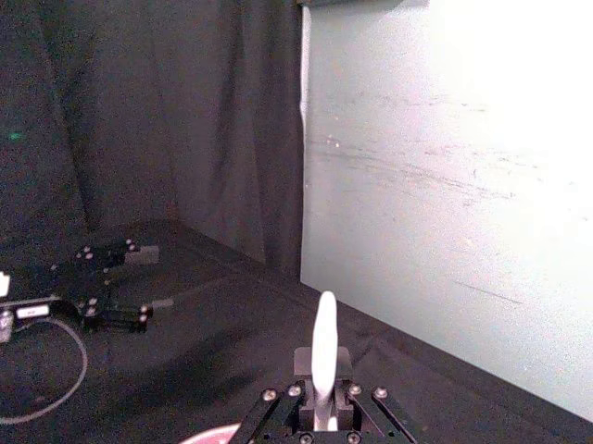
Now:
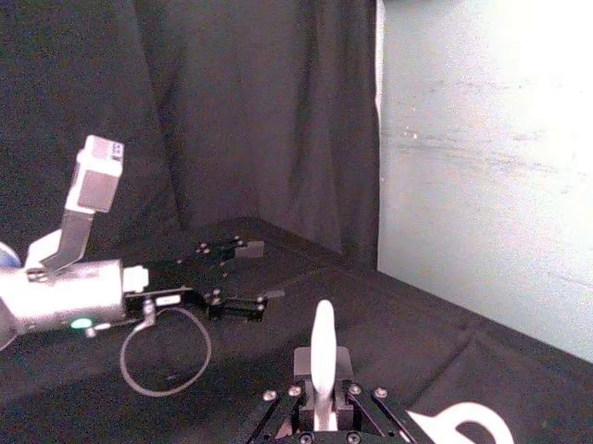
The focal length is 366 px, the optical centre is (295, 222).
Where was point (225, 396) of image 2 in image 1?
[101, 417]
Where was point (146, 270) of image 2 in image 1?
[8, 278]
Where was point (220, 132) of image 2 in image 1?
[135, 129]
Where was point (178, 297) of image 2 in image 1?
[45, 308]
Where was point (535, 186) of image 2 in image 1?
[442, 198]
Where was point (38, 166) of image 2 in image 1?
out of view
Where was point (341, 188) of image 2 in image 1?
[265, 193]
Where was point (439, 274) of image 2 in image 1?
[358, 281]
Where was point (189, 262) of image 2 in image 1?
[65, 268]
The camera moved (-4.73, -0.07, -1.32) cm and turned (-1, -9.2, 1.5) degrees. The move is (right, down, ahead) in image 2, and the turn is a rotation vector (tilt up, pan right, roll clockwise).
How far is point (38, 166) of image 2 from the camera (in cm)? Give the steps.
Same point in image 1: out of view, so can't triangulate
Depth ≈ 67.1 cm
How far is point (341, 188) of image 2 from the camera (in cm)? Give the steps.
Same point in image 1: (265, 193)
Lens distortion: small
Without the rotation = (265, 193) rotated by (1, 9.2, -1.5) degrees = (323, 187)
Disparity in x = 323 - 341 = -18 px
Pixels from centre = 323 - 295 = 28 px
Depth = (focal length × move right - pixels from centre × move ahead) / disparity = (366 × (-4.73) - 28 × (-1.32)) / (-18) = (-1731.18 - (-36.96)) / (-18) = -1694.22 / (-18) = 94.1 cm
